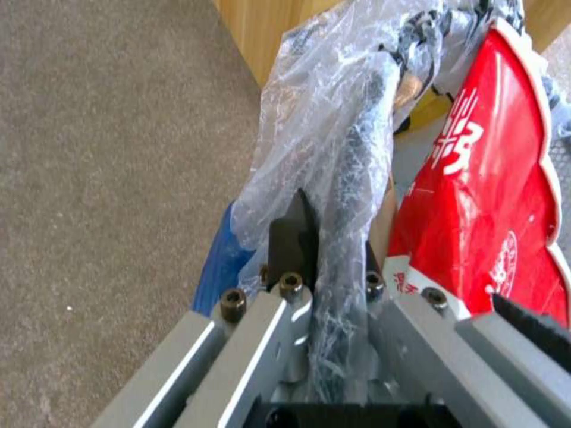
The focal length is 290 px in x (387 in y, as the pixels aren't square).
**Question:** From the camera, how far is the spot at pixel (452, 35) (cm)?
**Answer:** 13.5

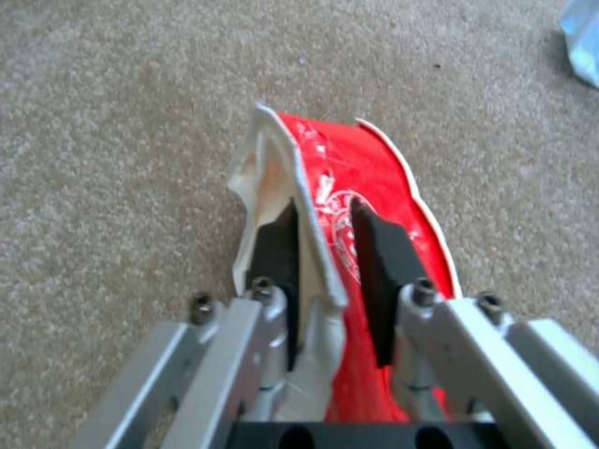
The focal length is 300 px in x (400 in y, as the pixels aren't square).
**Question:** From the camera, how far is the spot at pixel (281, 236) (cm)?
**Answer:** 10.9

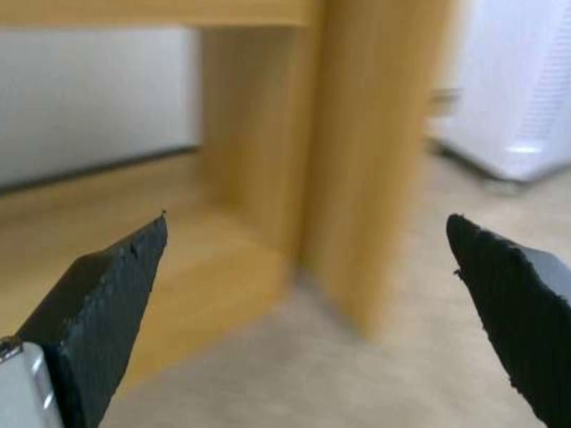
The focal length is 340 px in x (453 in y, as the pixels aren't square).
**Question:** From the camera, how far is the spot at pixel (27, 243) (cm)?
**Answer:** 57.4

